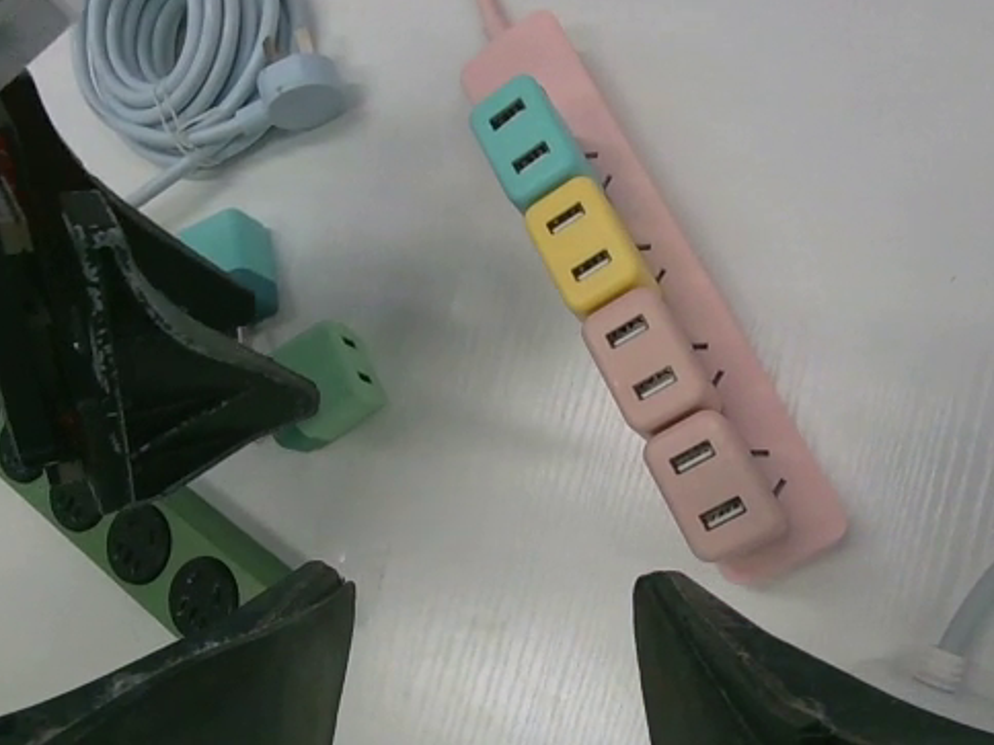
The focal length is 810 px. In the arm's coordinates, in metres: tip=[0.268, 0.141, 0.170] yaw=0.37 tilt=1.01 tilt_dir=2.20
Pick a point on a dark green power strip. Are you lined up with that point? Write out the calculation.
Dark green power strip: pixel (173, 553)
Where the gripper would land if lowered vertically: (664, 566)
Gap right in the picture ~ -0.209 m
Gap up in the picture ~ 0.004 m
Picture right, in the arm's axes = (cos(yaw), sin(yaw)) = (cos(0.37), sin(0.37)) = (0.932, 0.362)
Picture up, in the arm's axes = (-sin(yaw), cos(yaw)) = (-0.362, 0.932)
Move = gap right * picture right + gap up * picture up = -0.209 * (0.932, 0.362) + 0.004 * (-0.362, 0.932) = (-0.196, -0.072) m
New position = tip + move = (0.268, 0.141) + (-0.196, -0.072) = (0.072, 0.069) m
Length of the move = sqrt((-0.196)**2 + (-0.072)**2) = 0.209 m
Lined up (within 0.02 m)? 0.209 >= 0.02, so no
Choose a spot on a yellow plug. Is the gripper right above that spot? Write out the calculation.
Yellow plug: pixel (588, 251)
Where the gripper would land if lowered vertically: (664, 566)
Gap right in the picture ~ -0.008 m
Gap up in the picture ~ 0.096 m
Picture right, in the arm's axes = (cos(yaw), sin(yaw)) = (cos(0.37), sin(0.37)) = (0.932, 0.362)
Picture up, in the arm's axes = (-sin(yaw), cos(yaw)) = (-0.362, 0.932)
Move = gap right * picture right + gap up * picture up = -0.008 * (0.932, 0.362) + 0.096 * (-0.362, 0.932) = (-0.042, 0.087) m
New position = tip + move = (0.268, 0.141) + (-0.042, 0.087) = (0.226, 0.228) m
Length of the move = sqrt((-0.042)**2 + 0.087**2) = 0.097 m
Lined up (within 0.02 m)? 0.097 >= 0.02, so no
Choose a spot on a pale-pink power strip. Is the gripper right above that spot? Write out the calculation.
Pale-pink power strip: pixel (534, 46)
Where the gripper would land if lowered vertically: (664, 566)
Gap right in the picture ~ -0.041 m
Gap up in the picture ~ 0.198 m
Picture right, in the arm's axes = (cos(yaw), sin(yaw)) = (cos(0.37), sin(0.37)) = (0.932, 0.362)
Picture up, in the arm's axes = (-sin(yaw), cos(yaw)) = (-0.362, 0.932)
Move = gap right * picture right + gap up * picture up = -0.041 * (0.932, 0.362) + 0.198 * (-0.362, 0.932) = (-0.110, 0.170) m
New position = tip + move = (0.268, 0.141) + (-0.110, 0.170) = (0.158, 0.311) m
Length of the move = sqrt((-0.110)**2 + 0.170**2) = 0.202 m
Lined up (within 0.02 m)? 0.202 >= 0.02, so no
